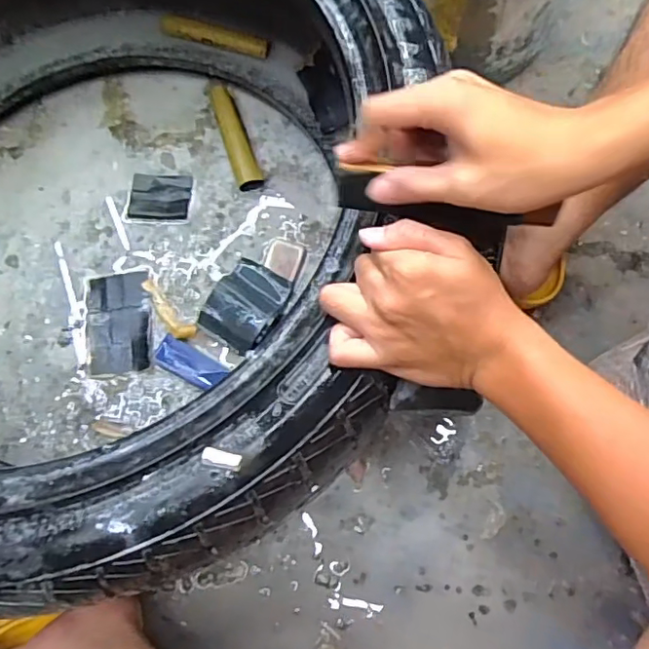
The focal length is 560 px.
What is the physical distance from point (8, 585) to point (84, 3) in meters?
0.673

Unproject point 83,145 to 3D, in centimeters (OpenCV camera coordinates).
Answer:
(-30.3, -22.5, 70.5)

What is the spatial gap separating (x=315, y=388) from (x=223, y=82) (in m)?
0.516

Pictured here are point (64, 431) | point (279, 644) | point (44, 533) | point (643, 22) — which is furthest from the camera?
point (64, 431)

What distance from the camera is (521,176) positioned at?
0.292m

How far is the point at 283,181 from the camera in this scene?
26.95 inches

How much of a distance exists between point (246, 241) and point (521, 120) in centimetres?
41.8

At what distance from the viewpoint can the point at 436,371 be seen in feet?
1.143

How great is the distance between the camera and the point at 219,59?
694mm

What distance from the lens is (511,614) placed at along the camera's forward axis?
53.7 cm

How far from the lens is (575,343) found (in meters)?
0.622

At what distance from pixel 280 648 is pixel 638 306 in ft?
1.700

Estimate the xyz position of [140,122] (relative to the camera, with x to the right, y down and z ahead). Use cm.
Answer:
(-23.4, -25.7, 71.4)

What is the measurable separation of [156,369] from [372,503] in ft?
0.888

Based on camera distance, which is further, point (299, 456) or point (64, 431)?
point (64, 431)

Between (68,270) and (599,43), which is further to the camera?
(599,43)

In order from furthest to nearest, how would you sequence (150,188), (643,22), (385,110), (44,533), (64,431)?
(150,188) → (64,431) → (643,22) → (44,533) → (385,110)

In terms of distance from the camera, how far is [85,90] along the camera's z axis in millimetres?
729

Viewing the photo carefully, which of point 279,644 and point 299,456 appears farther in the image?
point 279,644

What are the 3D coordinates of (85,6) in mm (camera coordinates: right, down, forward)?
(-299, -398, 702)

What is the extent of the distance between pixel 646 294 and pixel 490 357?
40.2 cm

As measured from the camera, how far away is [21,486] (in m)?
0.350

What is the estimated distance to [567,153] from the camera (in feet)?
0.933
